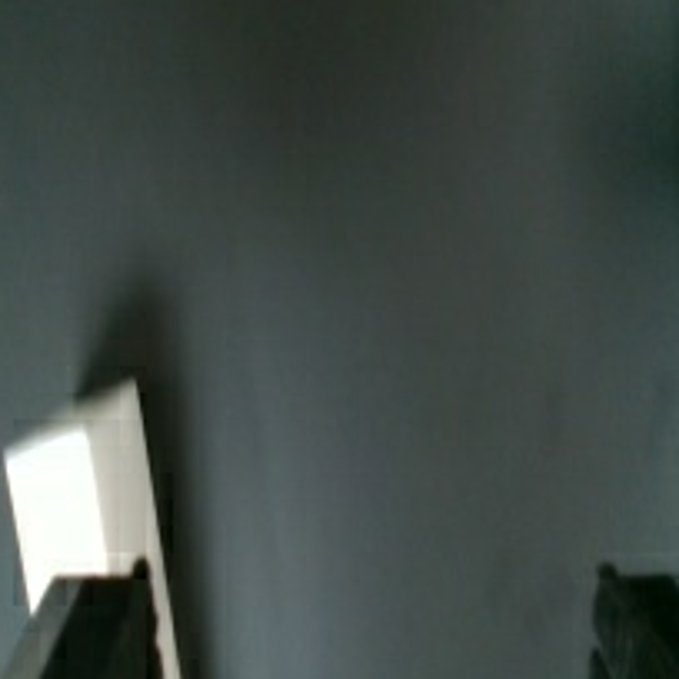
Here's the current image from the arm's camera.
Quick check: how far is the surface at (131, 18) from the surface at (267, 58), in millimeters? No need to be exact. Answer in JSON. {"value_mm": 41}
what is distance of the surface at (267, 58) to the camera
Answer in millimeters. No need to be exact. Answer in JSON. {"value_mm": 156}
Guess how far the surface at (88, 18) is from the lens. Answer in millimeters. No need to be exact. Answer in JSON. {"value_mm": 156}
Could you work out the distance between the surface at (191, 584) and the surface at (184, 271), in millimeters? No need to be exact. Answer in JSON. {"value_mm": 56}
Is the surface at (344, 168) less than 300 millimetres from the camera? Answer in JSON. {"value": true}
